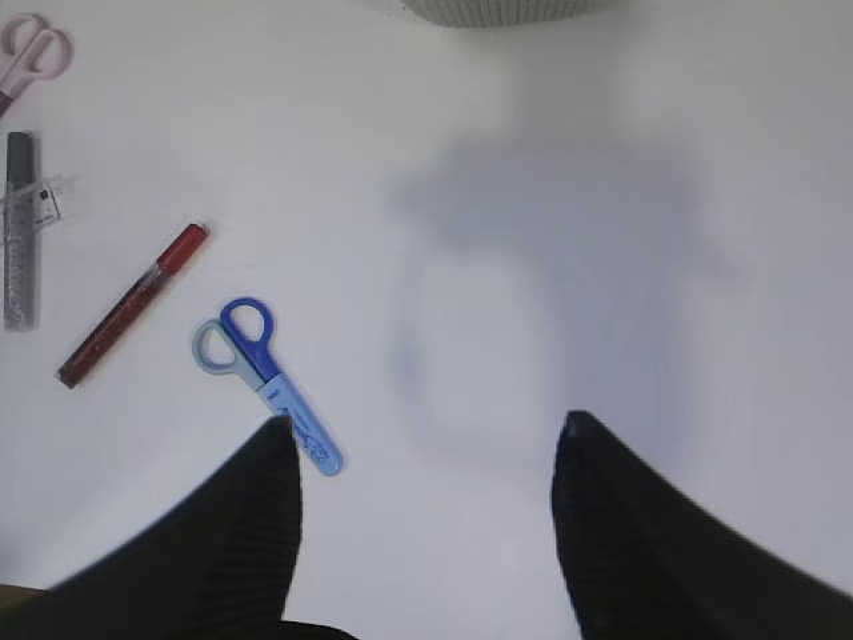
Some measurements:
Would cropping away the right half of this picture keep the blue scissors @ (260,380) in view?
yes
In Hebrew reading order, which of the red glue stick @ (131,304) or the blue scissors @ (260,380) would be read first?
the blue scissors
